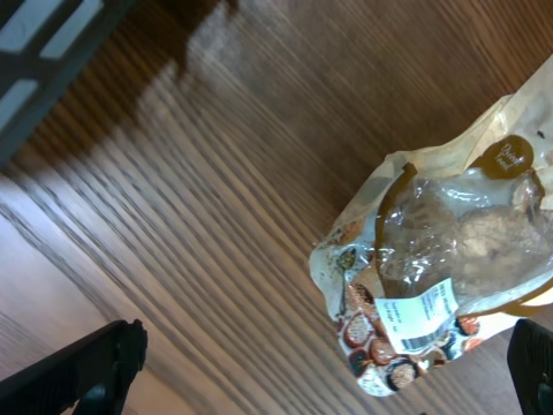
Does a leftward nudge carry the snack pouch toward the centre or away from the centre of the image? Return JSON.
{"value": "toward the centre"}
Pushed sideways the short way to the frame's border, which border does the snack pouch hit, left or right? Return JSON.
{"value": "right"}
